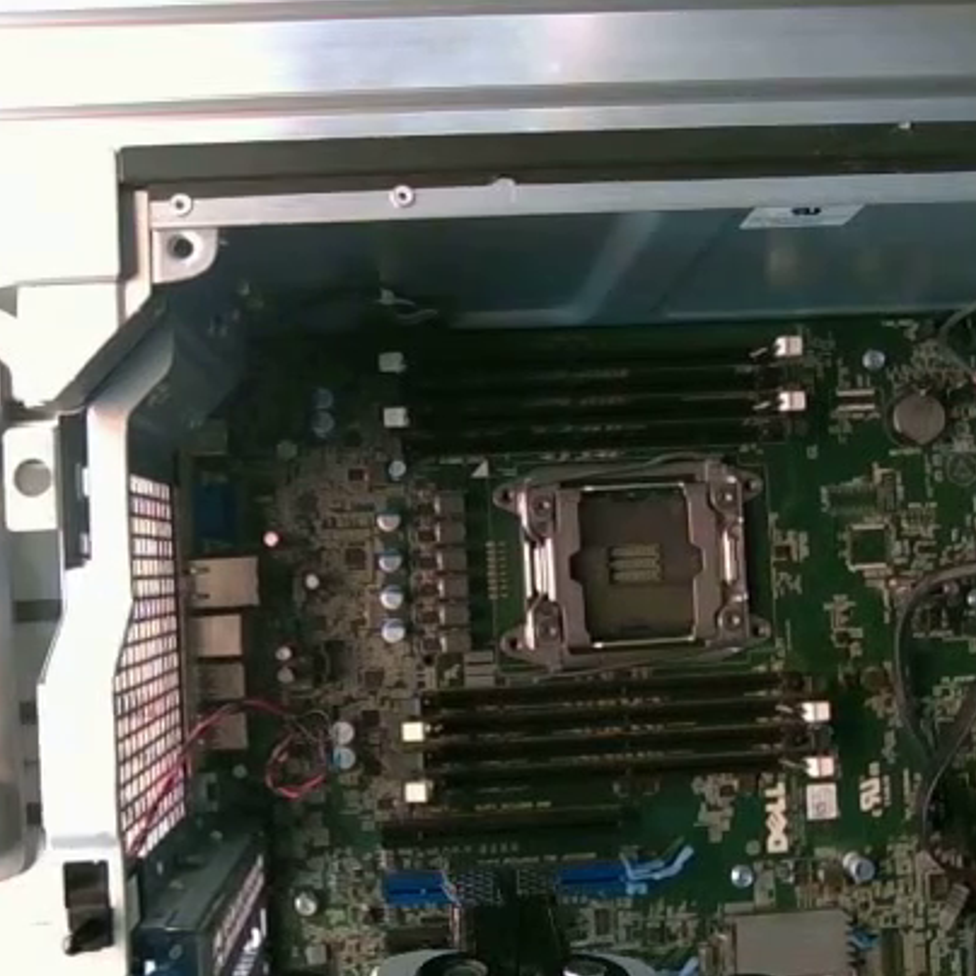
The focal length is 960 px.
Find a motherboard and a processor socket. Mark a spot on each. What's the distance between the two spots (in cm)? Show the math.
Motherboard: at (825, 547), depth: about 36.5 cm
Processor socket: at (629, 566), depth: about 36.0 cm
Gap across the image: about 7.7 cm
Depth gap = 36.5 - 36.0 = 0.5 cm
Straight-line distance = sqrt(gap across the image^2 + depth gap^2) = sqrt(7.7^2 + 0.5^2) = 7.7 cm
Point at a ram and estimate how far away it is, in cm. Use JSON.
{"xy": [619, 718], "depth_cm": 35.8}
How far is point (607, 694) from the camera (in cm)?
35.9
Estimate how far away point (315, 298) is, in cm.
30.8
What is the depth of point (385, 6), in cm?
38.8
